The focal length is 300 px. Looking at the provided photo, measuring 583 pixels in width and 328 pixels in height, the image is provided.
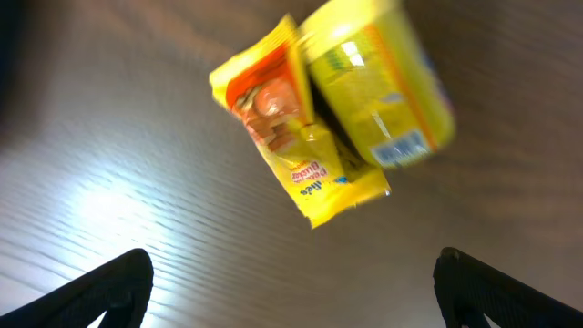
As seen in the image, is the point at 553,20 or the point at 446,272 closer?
the point at 446,272

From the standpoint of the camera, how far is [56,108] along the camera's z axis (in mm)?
178

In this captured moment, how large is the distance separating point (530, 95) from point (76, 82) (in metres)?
0.311

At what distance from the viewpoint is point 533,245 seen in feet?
0.783

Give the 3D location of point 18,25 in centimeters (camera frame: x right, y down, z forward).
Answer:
(-15.5, -7.9, 16.9)

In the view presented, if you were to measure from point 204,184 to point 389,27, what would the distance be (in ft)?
0.467

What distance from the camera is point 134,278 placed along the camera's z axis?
85 millimetres

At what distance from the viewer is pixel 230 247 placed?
0.206 m

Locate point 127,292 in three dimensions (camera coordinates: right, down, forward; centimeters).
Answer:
(-4.5, 3.6, 8.2)

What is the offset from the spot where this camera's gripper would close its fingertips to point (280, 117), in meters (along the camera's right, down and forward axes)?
(-0.005, -0.059, 0.067)

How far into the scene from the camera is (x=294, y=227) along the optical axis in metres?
0.210

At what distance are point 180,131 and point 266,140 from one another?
0.210ft

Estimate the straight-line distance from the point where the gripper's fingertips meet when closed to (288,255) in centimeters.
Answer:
12.2

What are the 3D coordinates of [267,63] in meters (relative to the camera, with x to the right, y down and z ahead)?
(-0.012, -0.054, 0.159)

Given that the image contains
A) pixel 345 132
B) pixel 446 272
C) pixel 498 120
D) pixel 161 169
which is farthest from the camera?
pixel 498 120

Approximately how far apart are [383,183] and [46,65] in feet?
0.686

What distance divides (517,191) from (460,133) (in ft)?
0.232

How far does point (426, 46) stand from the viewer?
0.201m

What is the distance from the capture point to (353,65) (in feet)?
0.475

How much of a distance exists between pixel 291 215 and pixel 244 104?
0.088 meters

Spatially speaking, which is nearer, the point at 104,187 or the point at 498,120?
the point at 104,187

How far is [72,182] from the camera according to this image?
7.32 inches

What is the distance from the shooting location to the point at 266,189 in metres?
0.203

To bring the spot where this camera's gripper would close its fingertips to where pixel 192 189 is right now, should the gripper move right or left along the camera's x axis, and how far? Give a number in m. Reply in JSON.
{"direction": "left", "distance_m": 0.064}

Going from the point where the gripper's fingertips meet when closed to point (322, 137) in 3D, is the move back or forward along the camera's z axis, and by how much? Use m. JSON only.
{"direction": "forward", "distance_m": 0.069}

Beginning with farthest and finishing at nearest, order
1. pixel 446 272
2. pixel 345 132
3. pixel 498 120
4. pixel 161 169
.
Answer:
pixel 498 120, pixel 161 169, pixel 345 132, pixel 446 272

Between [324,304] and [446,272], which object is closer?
[446,272]
